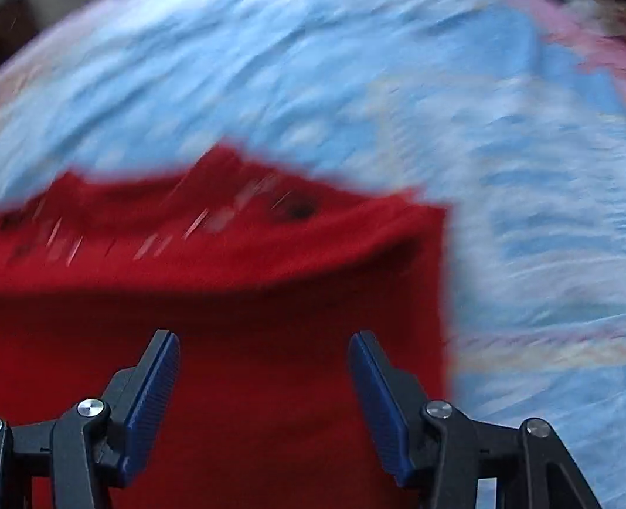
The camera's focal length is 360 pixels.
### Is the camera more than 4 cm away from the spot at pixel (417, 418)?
yep

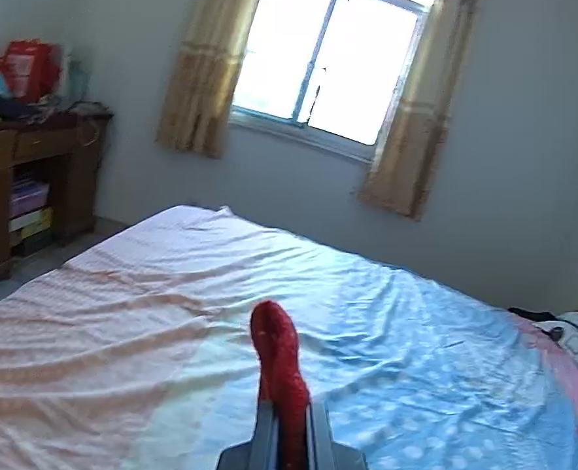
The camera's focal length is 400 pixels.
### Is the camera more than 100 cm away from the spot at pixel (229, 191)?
yep

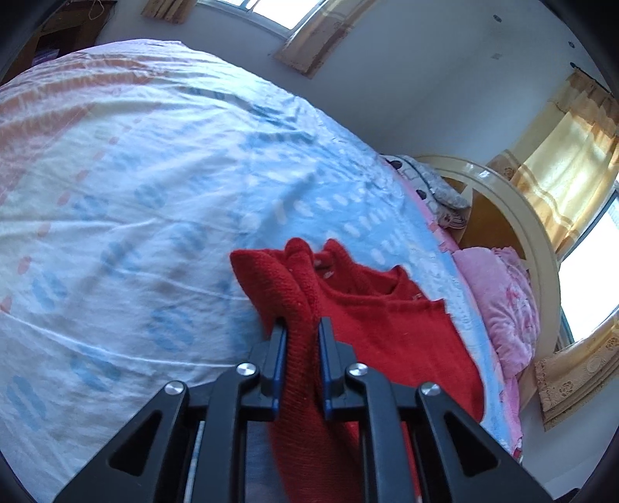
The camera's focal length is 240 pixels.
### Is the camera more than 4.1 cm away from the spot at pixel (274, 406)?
yep

